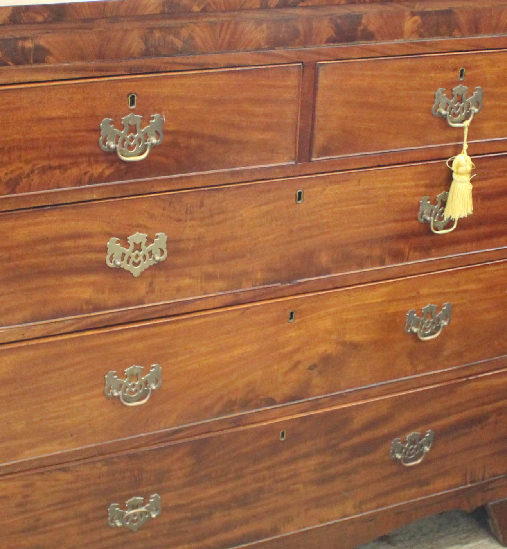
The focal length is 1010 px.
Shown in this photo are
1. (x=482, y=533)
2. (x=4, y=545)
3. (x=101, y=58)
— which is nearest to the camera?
(x=101, y=58)

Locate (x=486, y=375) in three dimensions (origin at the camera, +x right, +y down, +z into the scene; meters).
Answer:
(0.45, 0.20, 1.96)

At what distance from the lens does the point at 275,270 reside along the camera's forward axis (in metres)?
1.66

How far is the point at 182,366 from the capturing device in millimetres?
1659

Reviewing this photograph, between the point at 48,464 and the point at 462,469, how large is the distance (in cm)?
87

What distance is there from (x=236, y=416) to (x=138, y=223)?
16.4 inches

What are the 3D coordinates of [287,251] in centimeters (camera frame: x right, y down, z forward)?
(6, -4, 165)

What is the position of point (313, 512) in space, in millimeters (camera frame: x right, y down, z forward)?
(115, 452, 1911)

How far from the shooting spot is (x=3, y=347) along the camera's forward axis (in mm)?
1506

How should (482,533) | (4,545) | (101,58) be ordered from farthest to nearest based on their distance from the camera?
1. (482,533)
2. (4,545)
3. (101,58)

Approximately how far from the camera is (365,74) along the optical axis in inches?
62.1

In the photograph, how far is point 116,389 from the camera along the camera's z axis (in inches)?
63.6

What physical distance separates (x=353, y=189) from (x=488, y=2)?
0.36 m

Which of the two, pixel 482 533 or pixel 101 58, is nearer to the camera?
pixel 101 58

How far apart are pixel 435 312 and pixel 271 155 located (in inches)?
19.0

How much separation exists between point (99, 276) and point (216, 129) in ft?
0.93

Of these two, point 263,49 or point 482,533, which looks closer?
point 263,49

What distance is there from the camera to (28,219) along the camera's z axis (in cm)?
144

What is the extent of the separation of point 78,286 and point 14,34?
388 mm

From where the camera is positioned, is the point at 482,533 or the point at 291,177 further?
the point at 482,533

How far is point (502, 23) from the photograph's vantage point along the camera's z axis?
1638 mm

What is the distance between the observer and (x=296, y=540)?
6.30 feet

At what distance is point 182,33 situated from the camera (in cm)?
142
